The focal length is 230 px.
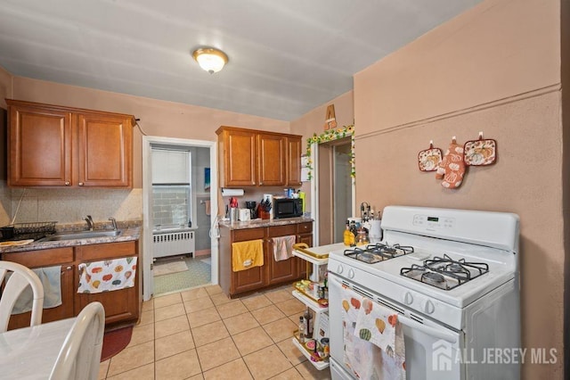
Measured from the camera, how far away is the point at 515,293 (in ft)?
4.21

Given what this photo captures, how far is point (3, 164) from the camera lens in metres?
2.21

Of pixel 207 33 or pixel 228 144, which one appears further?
pixel 228 144

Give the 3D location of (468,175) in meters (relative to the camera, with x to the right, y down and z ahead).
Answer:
(1.23, -0.10, 1.56)

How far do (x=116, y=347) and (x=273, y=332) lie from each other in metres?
1.41

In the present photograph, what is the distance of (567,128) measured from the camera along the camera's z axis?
1.26 m

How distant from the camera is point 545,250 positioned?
1264 millimetres

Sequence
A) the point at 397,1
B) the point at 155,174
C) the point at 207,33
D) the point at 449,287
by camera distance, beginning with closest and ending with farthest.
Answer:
the point at 449,287
the point at 397,1
the point at 207,33
the point at 155,174

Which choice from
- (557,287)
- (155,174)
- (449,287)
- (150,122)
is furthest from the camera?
(155,174)

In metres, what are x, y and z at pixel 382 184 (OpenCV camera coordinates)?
(0.89, -0.05, 2.11)

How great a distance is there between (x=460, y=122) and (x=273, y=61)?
160cm

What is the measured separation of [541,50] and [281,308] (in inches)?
116

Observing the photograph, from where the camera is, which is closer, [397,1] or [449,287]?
[449,287]

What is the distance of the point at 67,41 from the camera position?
1.83m

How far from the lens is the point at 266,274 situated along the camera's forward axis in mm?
3074

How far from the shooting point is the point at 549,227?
4.09ft

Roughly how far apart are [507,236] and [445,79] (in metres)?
1.12

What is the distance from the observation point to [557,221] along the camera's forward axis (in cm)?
123

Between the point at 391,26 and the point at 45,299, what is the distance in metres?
3.59

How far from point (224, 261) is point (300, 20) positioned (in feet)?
9.00

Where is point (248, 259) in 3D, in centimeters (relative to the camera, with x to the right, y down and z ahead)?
(-46, 86, 289)

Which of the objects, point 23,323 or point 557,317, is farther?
point 23,323

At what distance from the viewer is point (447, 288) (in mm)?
1040
